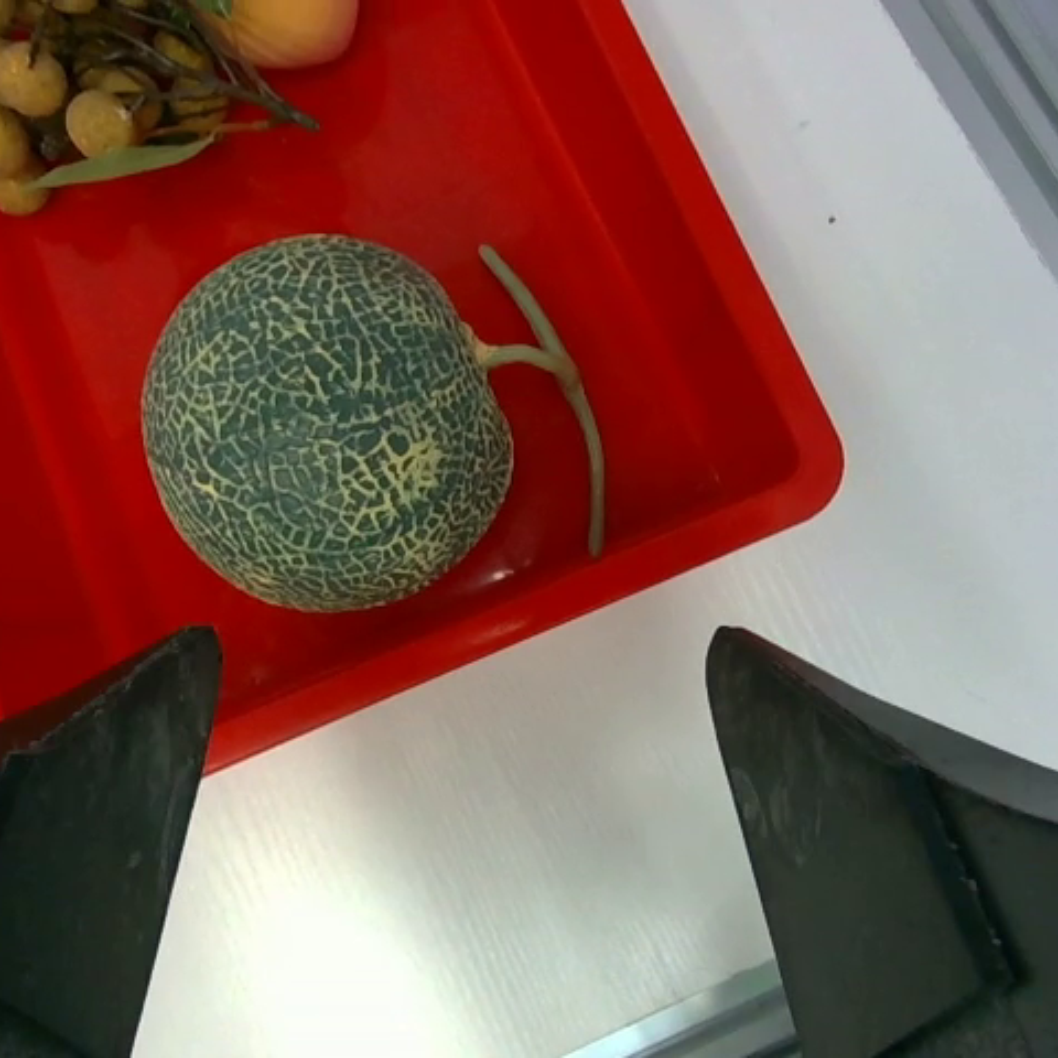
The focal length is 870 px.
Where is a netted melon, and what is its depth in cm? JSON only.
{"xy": [325, 430], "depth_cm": 23.3}
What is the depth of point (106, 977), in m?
0.104
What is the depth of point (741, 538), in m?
0.263
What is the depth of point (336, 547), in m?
0.245
